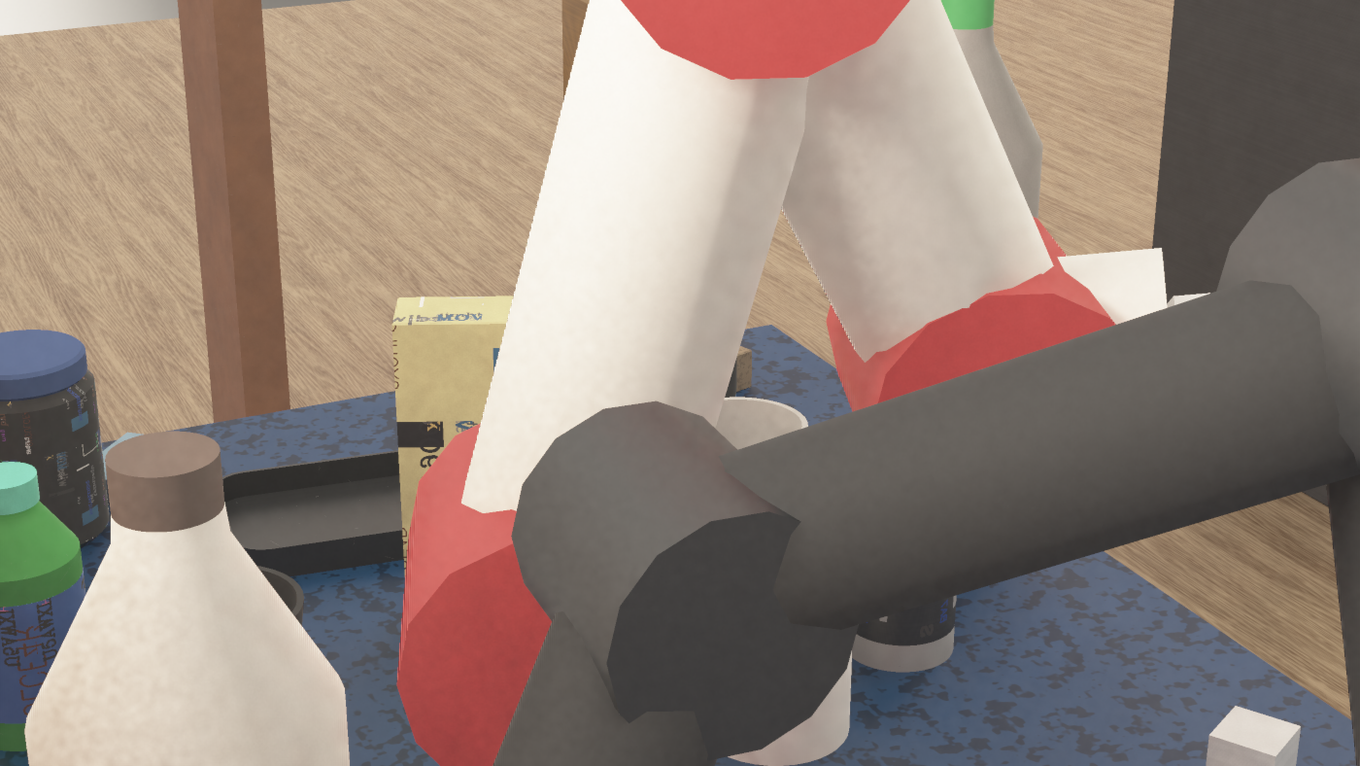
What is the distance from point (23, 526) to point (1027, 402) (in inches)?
24.81

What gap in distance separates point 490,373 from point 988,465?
0.583 metres

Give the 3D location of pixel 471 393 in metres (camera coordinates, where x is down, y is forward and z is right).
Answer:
(0.005, 1.064, -0.101)

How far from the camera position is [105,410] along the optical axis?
3135 mm

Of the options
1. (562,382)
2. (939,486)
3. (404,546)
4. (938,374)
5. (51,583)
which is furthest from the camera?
(404,546)

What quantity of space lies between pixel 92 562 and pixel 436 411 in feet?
0.855

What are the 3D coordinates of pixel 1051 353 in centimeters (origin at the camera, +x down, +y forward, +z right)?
(-0.7, 51.2, 8.7)

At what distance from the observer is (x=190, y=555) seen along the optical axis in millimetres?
583

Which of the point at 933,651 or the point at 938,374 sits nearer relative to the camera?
the point at 938,374

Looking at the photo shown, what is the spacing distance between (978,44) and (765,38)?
1.543 ft

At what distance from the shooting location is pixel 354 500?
1272mm

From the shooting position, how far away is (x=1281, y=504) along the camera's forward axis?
9.384ft

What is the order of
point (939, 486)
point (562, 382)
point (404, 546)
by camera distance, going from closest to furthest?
1. point (939, 486)
2. point (562, 382)
3. point (404, 546)

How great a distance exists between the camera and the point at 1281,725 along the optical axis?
99.2 centimetres

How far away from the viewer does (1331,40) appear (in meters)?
2.697

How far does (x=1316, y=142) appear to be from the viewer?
9.024 feet

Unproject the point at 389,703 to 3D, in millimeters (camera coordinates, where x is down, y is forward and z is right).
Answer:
(156, 1068, -141)

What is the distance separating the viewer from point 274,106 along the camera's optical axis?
4637 millimetres

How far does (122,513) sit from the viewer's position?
580 millimetres

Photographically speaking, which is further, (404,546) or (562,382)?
(404,546)

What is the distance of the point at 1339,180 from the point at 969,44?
2.017ft

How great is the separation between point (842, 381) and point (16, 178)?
3.569 m
